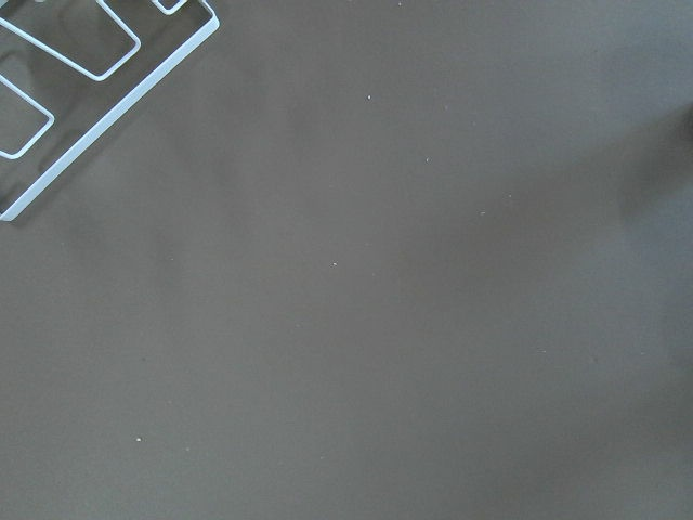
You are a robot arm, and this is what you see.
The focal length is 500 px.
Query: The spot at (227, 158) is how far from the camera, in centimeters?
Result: 38.6cm
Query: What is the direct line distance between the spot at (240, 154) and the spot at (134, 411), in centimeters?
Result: 21.2cm
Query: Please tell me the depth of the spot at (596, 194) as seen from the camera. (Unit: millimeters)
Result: 392mm
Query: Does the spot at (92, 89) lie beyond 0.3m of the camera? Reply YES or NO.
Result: YES
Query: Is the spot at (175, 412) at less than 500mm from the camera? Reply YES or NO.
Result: YES
